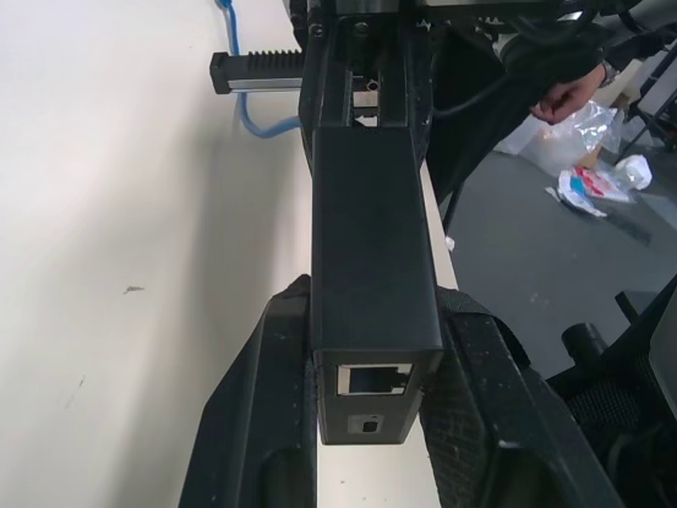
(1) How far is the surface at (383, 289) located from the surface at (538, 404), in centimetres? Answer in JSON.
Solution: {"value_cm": 2.6}
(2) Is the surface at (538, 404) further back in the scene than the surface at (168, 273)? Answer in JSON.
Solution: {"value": false}
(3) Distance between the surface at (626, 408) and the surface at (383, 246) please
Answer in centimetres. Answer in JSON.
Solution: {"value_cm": 47.0}
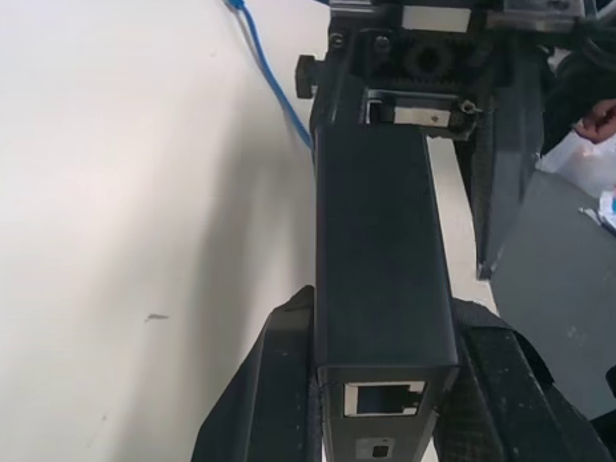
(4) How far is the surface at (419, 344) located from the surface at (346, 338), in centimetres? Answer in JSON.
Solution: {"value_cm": 1.0}
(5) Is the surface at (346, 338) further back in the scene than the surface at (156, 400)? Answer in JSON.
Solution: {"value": false}
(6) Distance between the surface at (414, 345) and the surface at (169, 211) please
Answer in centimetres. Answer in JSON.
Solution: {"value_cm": 20.5}
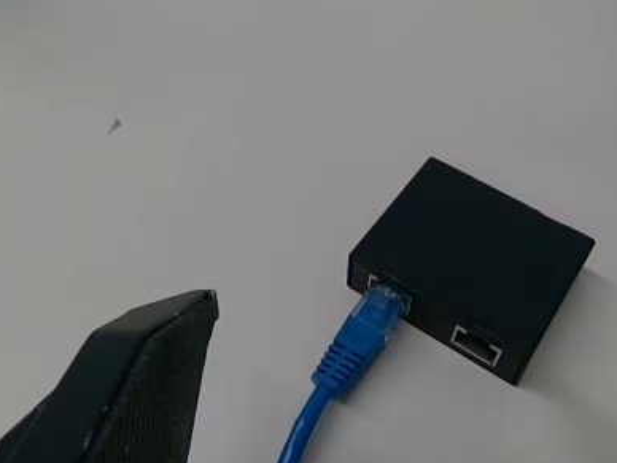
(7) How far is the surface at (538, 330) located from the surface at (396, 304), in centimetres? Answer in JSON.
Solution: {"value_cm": 3.6}
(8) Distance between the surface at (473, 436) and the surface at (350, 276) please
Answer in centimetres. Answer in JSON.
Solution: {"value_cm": 5.3}
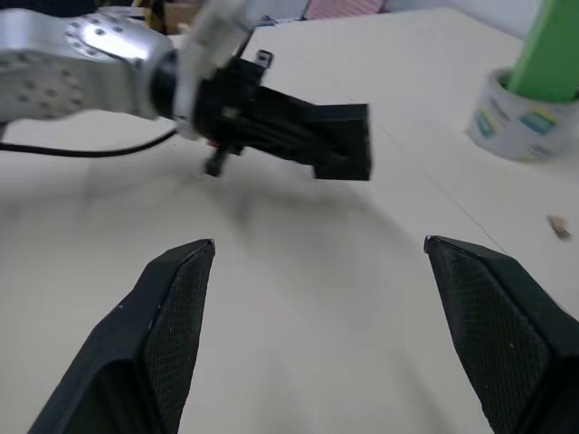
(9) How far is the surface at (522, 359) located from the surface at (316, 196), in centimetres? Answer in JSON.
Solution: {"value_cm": 24.1}
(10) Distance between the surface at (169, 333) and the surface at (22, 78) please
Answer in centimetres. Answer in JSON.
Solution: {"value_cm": 23.7}
